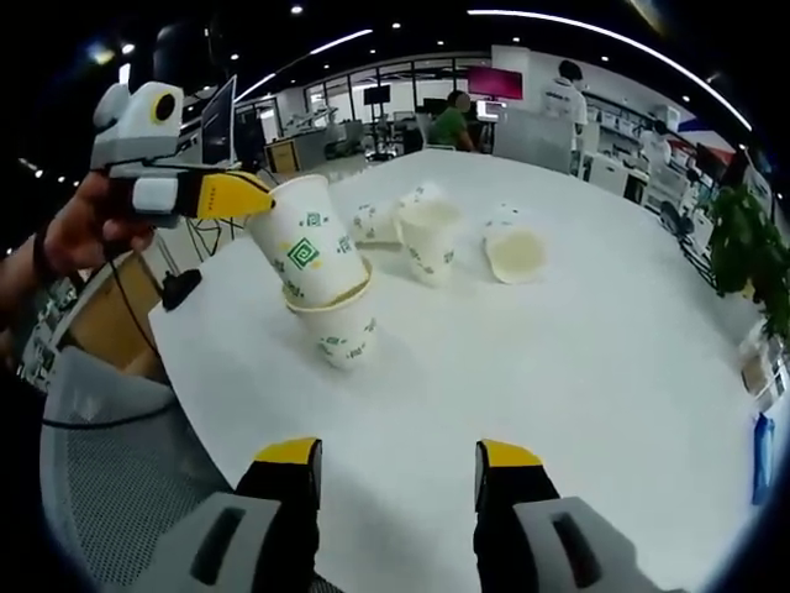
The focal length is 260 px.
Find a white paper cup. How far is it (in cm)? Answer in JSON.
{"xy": [432, 221], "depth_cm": 26.5}
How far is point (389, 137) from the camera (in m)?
3.731
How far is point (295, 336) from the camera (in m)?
0.269
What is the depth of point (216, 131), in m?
0.416
